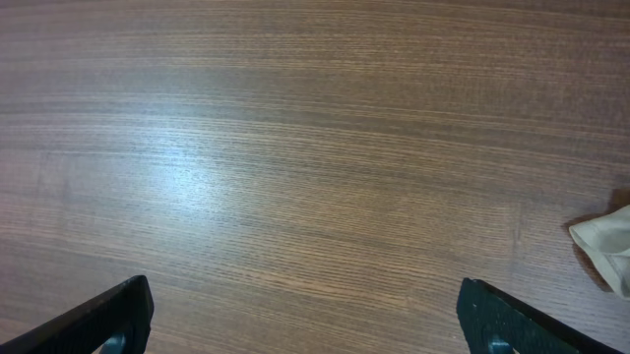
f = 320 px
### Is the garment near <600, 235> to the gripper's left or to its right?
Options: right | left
right

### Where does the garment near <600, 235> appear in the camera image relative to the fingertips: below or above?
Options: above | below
above

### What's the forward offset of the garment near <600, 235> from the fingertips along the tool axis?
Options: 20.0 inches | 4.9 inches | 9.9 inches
4.9 inches

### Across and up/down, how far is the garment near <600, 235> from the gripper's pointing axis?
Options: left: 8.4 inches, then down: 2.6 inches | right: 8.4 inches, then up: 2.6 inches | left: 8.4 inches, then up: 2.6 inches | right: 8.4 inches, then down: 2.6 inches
right: 8.4 inches, then down: 2.6 inches

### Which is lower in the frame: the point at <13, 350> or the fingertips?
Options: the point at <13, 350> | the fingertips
the point at <13, 350>

